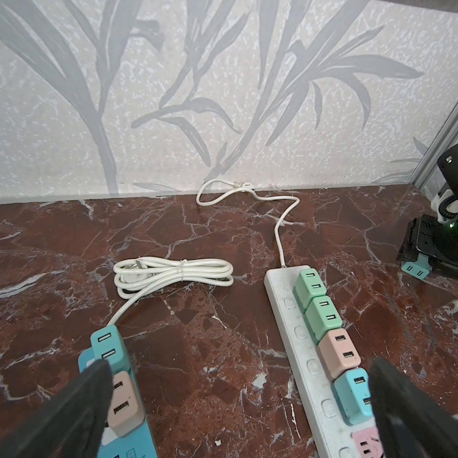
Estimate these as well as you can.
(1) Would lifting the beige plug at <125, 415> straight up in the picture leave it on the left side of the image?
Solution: yes
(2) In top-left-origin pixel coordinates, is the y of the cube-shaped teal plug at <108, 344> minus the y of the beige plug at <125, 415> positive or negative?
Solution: negative
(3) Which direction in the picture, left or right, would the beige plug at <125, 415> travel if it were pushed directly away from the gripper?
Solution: left
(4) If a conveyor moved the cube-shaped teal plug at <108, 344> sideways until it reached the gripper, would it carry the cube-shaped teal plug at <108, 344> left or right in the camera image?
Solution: right
